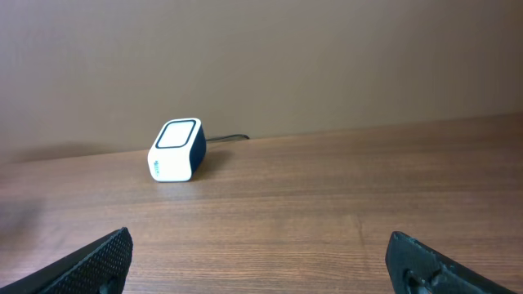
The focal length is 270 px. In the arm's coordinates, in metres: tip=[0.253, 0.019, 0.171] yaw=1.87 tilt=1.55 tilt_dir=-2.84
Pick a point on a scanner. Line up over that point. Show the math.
Scanner: pixel (176, 149)
Where the gripper would land: below the image
Offset right in the image ≈ -0.181 m
Offset up in the image ≈ 0.377 m
Image right, in the arm's axes = (cos(yaw), sin(yaw)) = (cos(1.87), sin(1.87)) = (-0.295, 0.956)
Image up, in the arm's axes = (-sin(yaw), cos(yaw)) = (-0.956, -0.295)
Move = offset right · image right + offset up · image up = -0.181 · (-0.295, 0.956) + 0.377 · (-0.956, -0.295) = (-0.307, -0.284) m
New position = tip + move = (0.253, 0.019) + (-0.307, -0.284) = (-0.054, -0.265) m
Length of the move = √((-0.307)² + (-0.284)²) = 0.418 m
Lined up already (within 0.02 m)? 0.418 ≥ 0.02, so no
